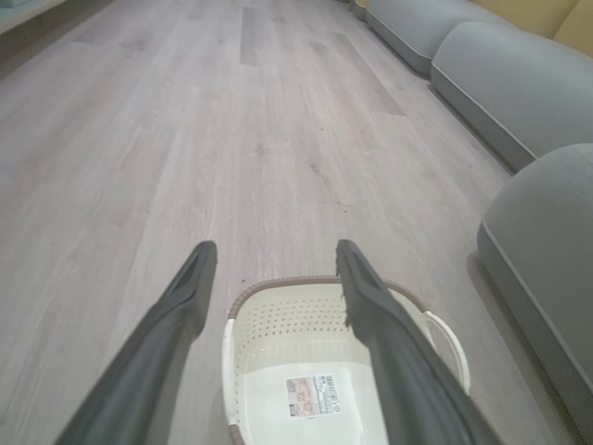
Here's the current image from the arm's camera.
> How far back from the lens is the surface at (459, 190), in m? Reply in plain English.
The camera is separated from the surface at (459, 190) by 1.003 m.
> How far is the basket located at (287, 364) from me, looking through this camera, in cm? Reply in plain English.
The depth of the basket located at (287, 364) is 50.6 cm.
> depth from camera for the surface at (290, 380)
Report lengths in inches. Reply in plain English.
The surface at (290, 380) appears at a camera distance of 19.3 in.
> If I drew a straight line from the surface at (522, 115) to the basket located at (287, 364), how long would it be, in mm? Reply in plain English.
From the surface at (522, 115) to the basket located at (287, 364) it is 1181 mm.
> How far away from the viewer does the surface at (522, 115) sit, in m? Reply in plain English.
From the viewpoint of this photo, the surface at (522, 115) is 1.076 m away.
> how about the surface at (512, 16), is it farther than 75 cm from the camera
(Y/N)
Y
